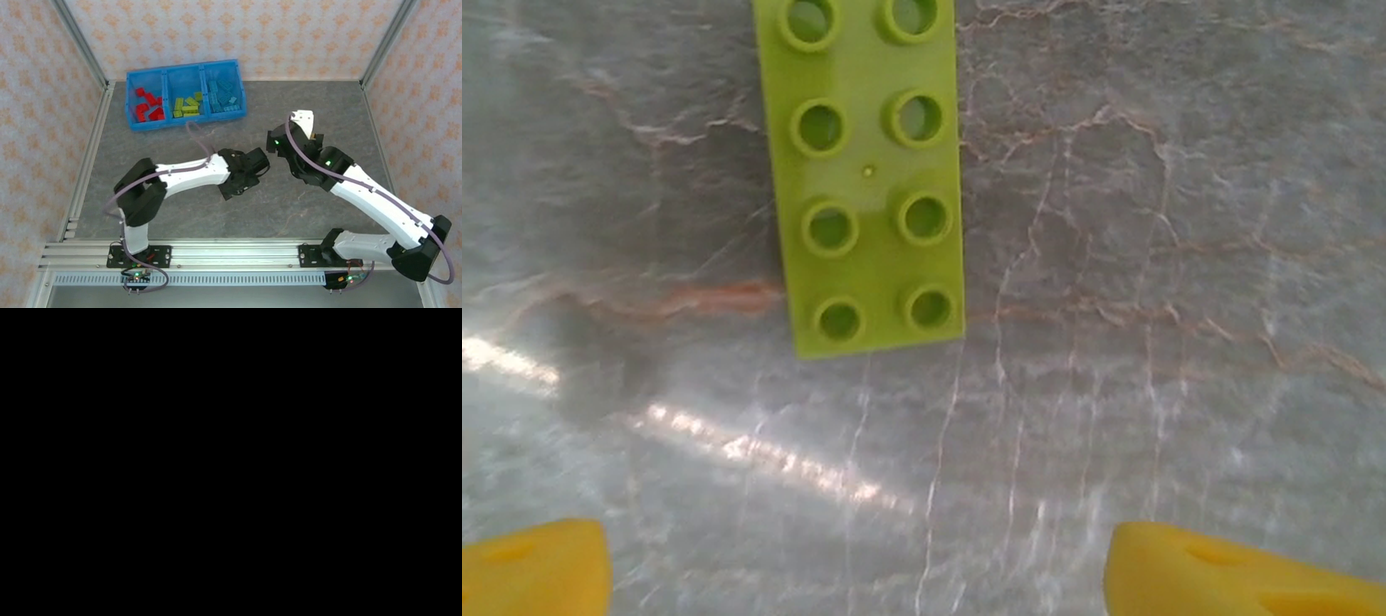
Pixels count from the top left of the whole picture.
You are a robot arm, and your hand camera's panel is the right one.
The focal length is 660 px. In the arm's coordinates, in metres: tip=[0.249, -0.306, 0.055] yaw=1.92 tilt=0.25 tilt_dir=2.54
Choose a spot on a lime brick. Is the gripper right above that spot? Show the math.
Lime brick: pixel (859, 155)
Going straight down, the gripper lands at: (814, 421)
Offset right in the picture ~ 0.007 m
Offset up in the picture ~ 0.053 m
Picture right, in the arm's axes = (cos(yaw), sin(yaw)) = (cos(1.92), sin(1.92)) = (-0.342, 0.940)
Picture up, in the arm's axes = (-sin(yaw), cos(yaw)) = (-0.940, -0.342)
Move = offset right * picture right + offset up * picture up = 0.007 * (-0.342, 0.940) + 0.053 * (-0.940, -0.342) = (-0.052, -0.012) m
Goal = tip + move = (0.249, -0.306) + (-0.052, -0.012) = (0.197, -0.318) m
Distance to move = sqrt((-0.052)**2 + (-0.012)**2) = 0.053 m
Lined up (within 0.02 m)? 0.053 >= 0.02, so no
